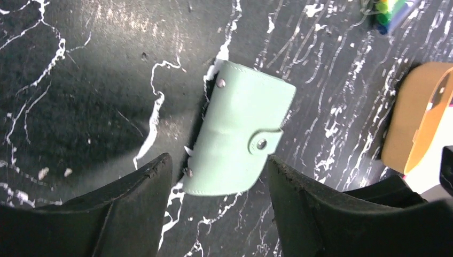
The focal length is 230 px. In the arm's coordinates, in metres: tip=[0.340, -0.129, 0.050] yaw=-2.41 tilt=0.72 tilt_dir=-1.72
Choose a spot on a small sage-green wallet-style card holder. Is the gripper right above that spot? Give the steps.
Small sage-green wallet-style card holder: at (241, 132)
Where the gripper would land: (197, 141)
Offset right in the image ≈ 0.033 m
Offset up in the image ≈ 0.002 m
Image right, in the arm's axes = (cos(yaw), sin(yaw)) = (cos(-2.41), sin(-2.41)) = (-0.744, -0.668)
Image up, in the arm's axes = (-sin(yaw), cos(yaw)) = (0.668, -0.744)
Move = offset right · image right + offset up · image up = 0.033 · (-0.744, -0.668) + 0.002 · (0.668, -0.744) = (-0.023, -0.024) m
New position = tip + move = (0.340, -0.129) + (-0.023, -0.024) = (0.317, -0.153) m
Distance to move = √((-0.023)² + (-0.024)²) = 0.033 m
Lined up (within 0.02 m)? 0.033 ≥ 0.02, so no
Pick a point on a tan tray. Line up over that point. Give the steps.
Tan tray: at (425, 95)
Where the gripper would land: (197, 141)
Offset right in the image ≈ 0.343 m
Offset up in the image ≈ -0.012 m (measured parallel to the ground, though from here the point appears above the landing spot)
Image right, in the arm's axes = (cos(yaw), sin(yaw)) = (cos(-2.41), sin(-2.41)) = (-0.744, -0.668)
Image up, in the arm's axes = (-sin(yaw), cos(yaw)) = (0.668, -0.744)
Move = offset right · image right + offset up · image up = 0.343 · (-0.744, -0.668) + (-0.012) · (0.668, -0.744) = (-0.263, -0.220) m
New position = tip + move = (0.340, -0.129) + (-0.263, -0.220) = (0.077, -0.349) m
Distance to move = √((-0.263)² + (-0.220)²) = 0.343 m
Already lined up (within 0.02 m)? 0.343 ≥ 0.02, so no
